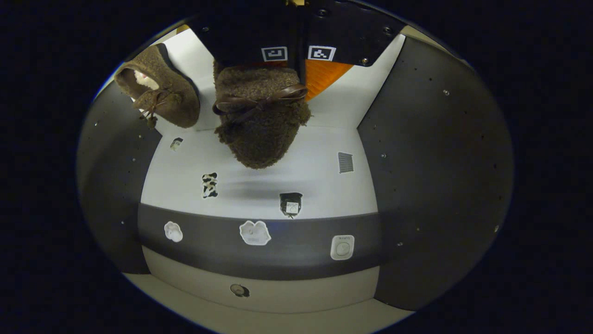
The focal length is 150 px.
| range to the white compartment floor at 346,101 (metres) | 0.236 |
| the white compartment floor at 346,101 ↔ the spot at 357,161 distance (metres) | 0.126 |
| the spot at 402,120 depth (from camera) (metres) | 0.159 |
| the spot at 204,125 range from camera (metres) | 0.269 |
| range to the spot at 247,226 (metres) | 0.194 |
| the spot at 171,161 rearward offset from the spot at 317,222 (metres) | 0.038 |
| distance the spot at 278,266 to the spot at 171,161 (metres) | 0.309 |
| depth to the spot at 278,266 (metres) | 0.164 |
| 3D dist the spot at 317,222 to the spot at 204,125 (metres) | 0.309 |
